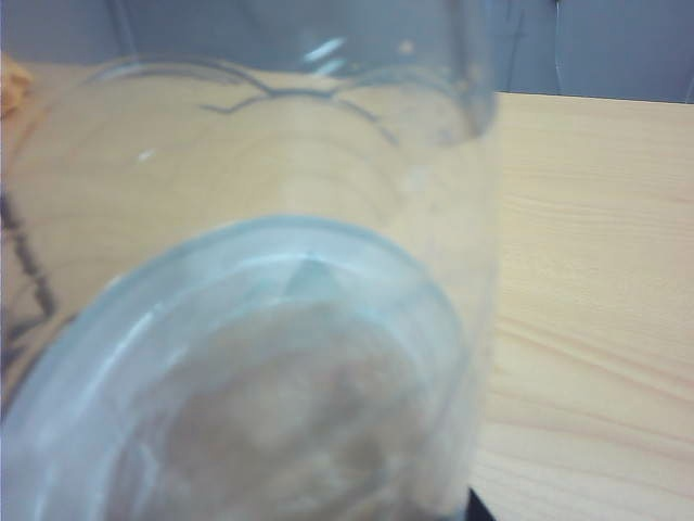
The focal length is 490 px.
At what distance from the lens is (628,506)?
169mm

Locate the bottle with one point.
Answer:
(251, 325)

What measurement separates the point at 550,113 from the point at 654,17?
3.905 ft

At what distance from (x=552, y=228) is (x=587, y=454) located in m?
0.157

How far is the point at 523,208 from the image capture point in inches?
12.93

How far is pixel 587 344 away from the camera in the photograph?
0.229 m

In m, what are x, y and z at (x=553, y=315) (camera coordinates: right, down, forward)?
(0.100, 0.028, 0.246)

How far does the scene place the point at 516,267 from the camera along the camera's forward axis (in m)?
0.280

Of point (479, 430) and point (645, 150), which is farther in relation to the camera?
point (645, 150)

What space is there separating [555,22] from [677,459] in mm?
1547

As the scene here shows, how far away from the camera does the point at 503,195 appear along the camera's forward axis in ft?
1.133

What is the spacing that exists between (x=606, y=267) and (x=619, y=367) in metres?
0.074

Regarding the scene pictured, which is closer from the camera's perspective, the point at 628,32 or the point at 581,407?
the point at 581,407

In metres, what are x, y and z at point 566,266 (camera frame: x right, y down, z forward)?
(0.119, 0.004, 0.277)

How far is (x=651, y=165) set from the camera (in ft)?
1.183

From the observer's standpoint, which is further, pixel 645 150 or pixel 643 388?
pixel 645 150

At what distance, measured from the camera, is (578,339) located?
0.762 feet

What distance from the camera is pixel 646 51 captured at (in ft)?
4.521
